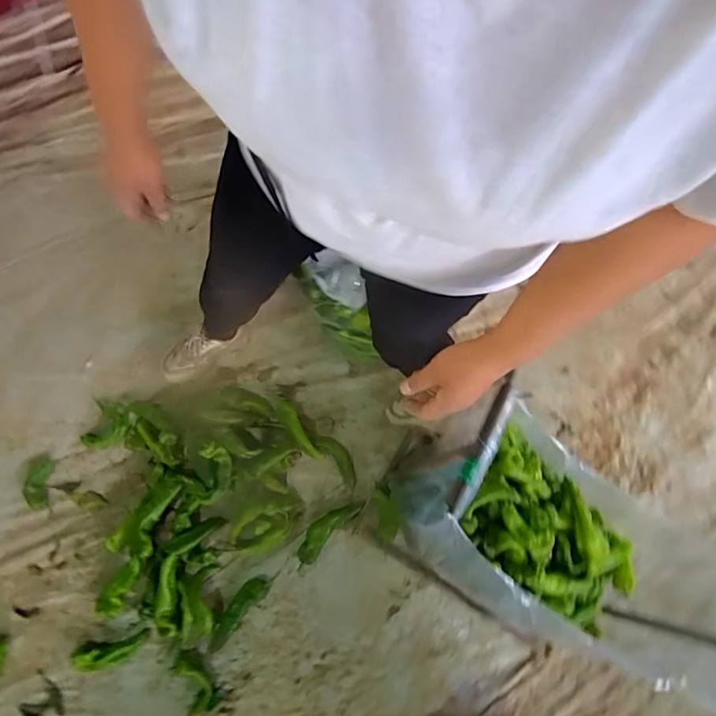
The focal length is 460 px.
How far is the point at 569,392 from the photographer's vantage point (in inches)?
53.17

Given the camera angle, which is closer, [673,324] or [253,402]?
[253,402]

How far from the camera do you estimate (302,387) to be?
126.0 centimetres

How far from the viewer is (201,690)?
3.246ft

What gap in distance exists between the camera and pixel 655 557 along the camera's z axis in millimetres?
1217

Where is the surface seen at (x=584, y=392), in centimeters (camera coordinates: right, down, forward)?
(63.6, 10.1, 134.9)

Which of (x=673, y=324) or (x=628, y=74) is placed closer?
(x=628, y=74)

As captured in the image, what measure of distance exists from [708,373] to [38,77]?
2193mm

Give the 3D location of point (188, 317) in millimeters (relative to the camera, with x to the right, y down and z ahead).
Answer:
(-480, -110, 1270)

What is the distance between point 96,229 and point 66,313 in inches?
10.83

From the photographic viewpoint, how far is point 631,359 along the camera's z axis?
141.2cm

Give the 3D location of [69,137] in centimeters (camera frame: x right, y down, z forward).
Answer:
(-88.5, -67.0, 137.6)

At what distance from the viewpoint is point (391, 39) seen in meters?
0.198

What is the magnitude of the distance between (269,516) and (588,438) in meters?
0.892

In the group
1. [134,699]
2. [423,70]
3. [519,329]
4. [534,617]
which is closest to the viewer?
[423,70]

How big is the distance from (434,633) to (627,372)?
910 mm

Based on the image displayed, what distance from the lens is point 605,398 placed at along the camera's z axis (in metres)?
1.354

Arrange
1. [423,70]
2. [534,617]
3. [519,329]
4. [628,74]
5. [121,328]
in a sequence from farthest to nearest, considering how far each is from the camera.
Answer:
[121,328], [534,617], [519,329], [423,70], [628,74]

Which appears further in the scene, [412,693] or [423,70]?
[412,693]

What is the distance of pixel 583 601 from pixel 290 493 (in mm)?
690

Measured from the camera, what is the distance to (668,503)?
126.7cm

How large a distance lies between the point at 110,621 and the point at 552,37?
127.9cm

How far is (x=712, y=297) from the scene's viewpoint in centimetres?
152.5
